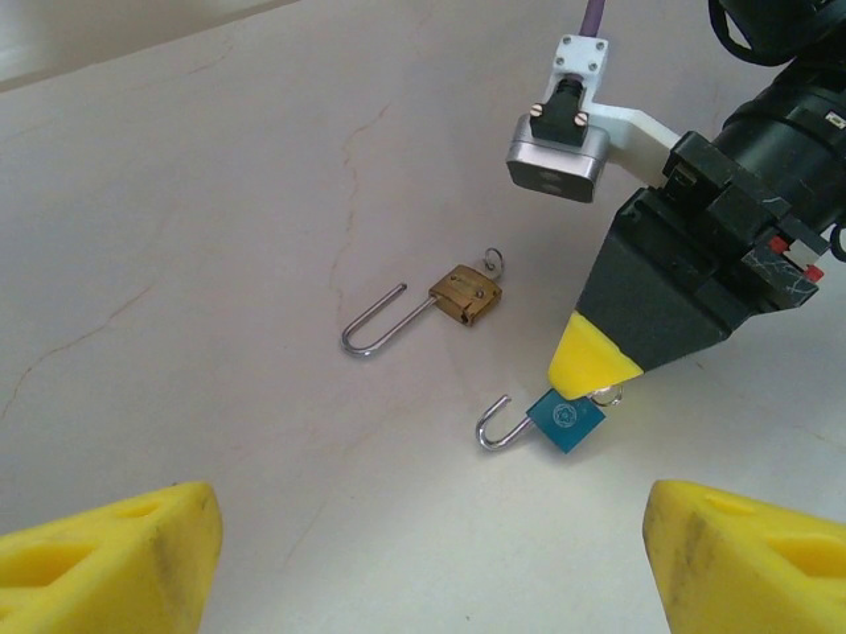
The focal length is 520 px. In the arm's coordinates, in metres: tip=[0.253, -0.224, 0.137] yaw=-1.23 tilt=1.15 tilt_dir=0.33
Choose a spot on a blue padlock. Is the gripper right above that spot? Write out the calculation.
Blue padlock: pixel (566, 423)
Going straight down, the gripper lands at: (427, 631)
Error right in the picture ≈ 0.060 m
Error up in the picture ≈ 0.074 m
Picture right, in the arm's axes = (cos(yaw), sin(yaw)) = (cos(-1.23), sin(-1.23)) = (0.334, -0.942)
Picture up, in the arm's axes = (-sin(yaw), cos(yaw)) = (0.942, 0.334)
Move = error right × picture right + error up × picture up = 0.060 × (0.334, -0.942) + 0.074 × (0.942, 0.334) = (0.090, -0.032) m
Goal = tip + move = (0.253, -0.224) + (0.090, -0.032) = (0.343, -0.256) m
Distance to move = √(0.090² + (-0.032)²) = 0.096 m
Lined up (within 0.02 m)? 0.096 ≥ 0.02, so no
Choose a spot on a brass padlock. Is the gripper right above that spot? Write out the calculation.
Brass padlock: pixel (464, 293)
Going straight down, the gripper lands at: (427, 631)
Error right in the picture ≈ 0.021 m
Error up in the picture ≈ 0.150 m
Picture right, in the arm's axes = (cos(yaw), sin(yaw)) = (cos(-1.23), sin(-1.23)) = (0.334, -0.942)
Picture up, in the arm's axes = (-sin(yaw), cos(yaw)) = (0.942, 0.334)
Move = error right × picture right + error up × picture up = 0.021 × (0.334, -0.942) + 0.150 × (0.942, 0.334) = (0.148, 0.030) m
Goal = tip + move = (0.253, -0.224) + (0.148, 0.030) = (0.401, -0.194) m
Distance to move = √(0.148² + 0.030²) = 0.151 m
Lined up (within 0.02 m)? 0.151 ≥ 0.02, so no
